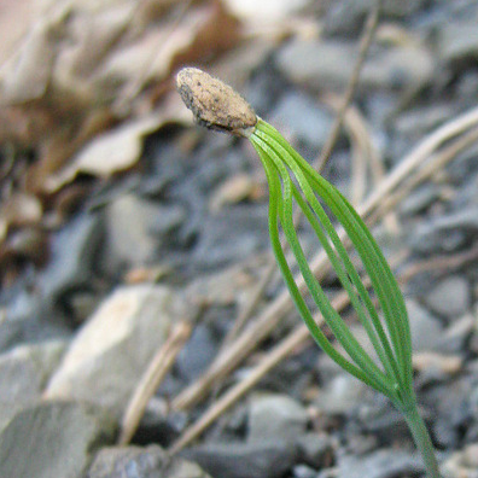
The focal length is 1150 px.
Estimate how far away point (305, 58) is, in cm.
17.9
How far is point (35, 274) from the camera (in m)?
0.165
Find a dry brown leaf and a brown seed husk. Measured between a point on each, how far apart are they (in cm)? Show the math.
Dry brown leaf: pixel (117, 147), depth ≈ 17.5 cm
Brown seed husk: pixel (214, 101), depth ≈ 8.8 cm
Offset in the image plane ≈ 2.8 cm
Depth offset = 17.5 − 8.8 = 8.7 cm
Distance = √(offset in the image plane² + depth offset²) = √(2.8² + 8.7²) = 9.1 cm
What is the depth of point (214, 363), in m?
0.144
